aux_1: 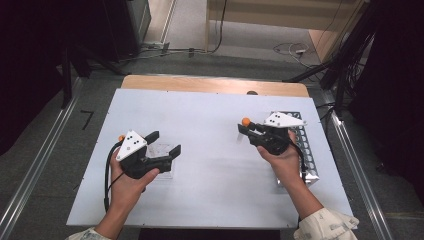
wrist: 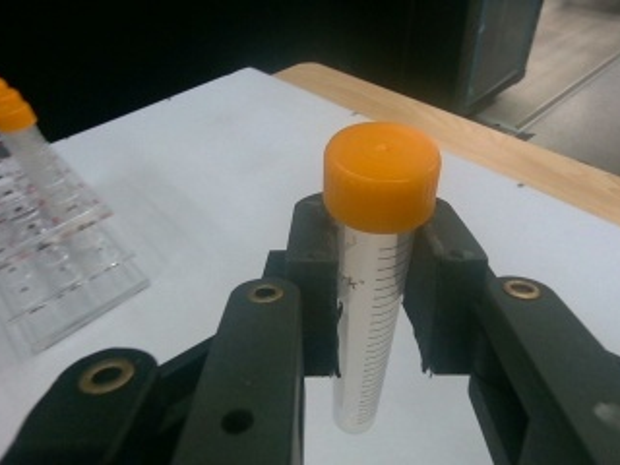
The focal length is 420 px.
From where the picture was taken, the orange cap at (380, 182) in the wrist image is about 6.2 centimetres away.
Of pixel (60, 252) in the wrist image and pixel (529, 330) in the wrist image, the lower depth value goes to pixel (529, 330) in the wrist image.
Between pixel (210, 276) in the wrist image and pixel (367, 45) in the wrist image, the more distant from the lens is pixel (367, 45) in the wrist image.
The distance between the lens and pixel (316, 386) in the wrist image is 24.2 centimetres.
